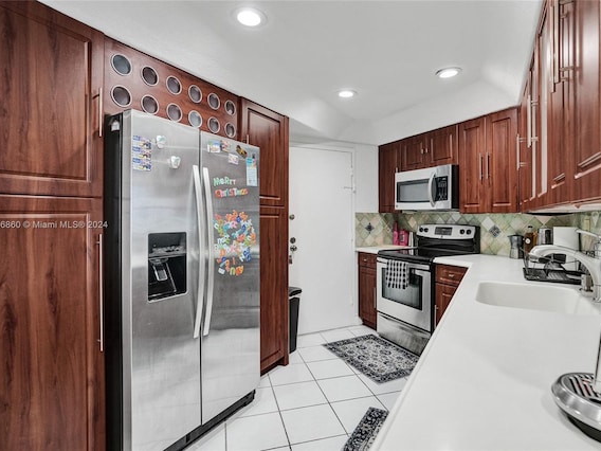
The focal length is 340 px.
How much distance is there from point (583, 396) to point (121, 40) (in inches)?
87.2

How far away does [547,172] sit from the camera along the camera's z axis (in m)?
1.32

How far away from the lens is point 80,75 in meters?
1.59

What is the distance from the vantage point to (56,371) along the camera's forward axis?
4.90 ft

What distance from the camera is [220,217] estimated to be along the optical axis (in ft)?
6.72

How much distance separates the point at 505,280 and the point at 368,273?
2044 mm

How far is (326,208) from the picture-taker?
387 cm

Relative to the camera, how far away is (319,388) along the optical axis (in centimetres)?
261

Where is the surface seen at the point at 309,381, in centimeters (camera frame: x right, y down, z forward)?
(8, 126, 272)

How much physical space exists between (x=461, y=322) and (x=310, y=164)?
283cm

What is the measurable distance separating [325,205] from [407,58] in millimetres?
1835

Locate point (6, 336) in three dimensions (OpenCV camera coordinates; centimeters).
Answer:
(-114, 43, 135)

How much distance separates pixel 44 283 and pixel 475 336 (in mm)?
1682

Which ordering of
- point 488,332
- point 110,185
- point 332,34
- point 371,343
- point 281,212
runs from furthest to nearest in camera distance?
point 371,343 > point 281,212 > point 332,34 > point 110,185 > point 488,332

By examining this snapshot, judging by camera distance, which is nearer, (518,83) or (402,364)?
(518,83)

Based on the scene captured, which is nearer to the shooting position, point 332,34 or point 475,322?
point 475,322

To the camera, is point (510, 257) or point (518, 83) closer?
point (518, 83)

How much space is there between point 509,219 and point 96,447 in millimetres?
3563

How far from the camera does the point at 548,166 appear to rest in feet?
4.23

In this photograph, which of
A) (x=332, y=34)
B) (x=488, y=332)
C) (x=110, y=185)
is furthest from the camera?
(x=332, y=34)

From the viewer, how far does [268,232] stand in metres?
2.76

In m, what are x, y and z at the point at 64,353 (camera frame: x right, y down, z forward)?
(-1.04, 0.56, 1.52)

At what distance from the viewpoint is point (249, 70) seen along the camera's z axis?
7.80ft
